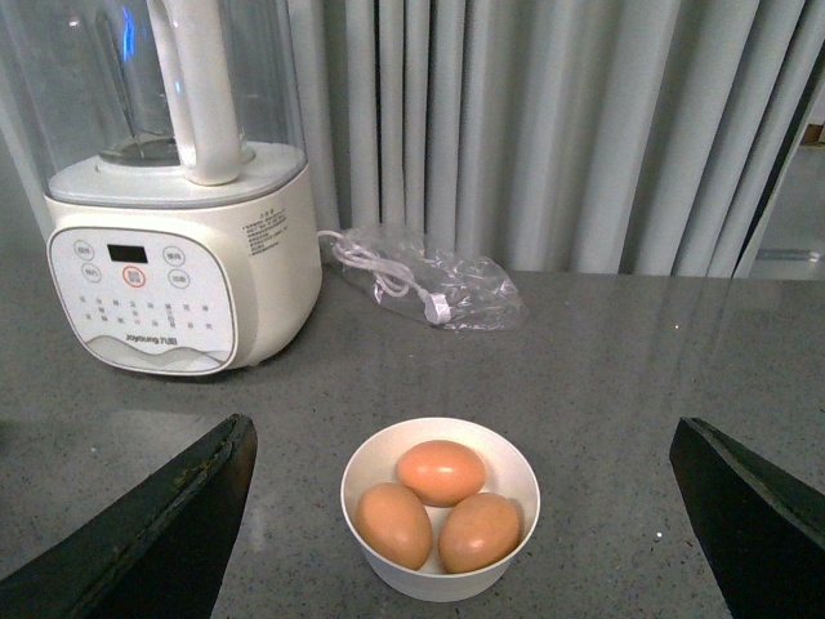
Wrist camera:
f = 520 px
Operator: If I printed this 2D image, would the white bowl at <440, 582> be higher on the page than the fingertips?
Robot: no
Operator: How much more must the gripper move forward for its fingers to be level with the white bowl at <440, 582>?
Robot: approximately 3 in
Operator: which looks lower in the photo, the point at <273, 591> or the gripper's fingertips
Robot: the point at <273, 591>
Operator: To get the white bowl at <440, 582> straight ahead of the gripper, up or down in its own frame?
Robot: down
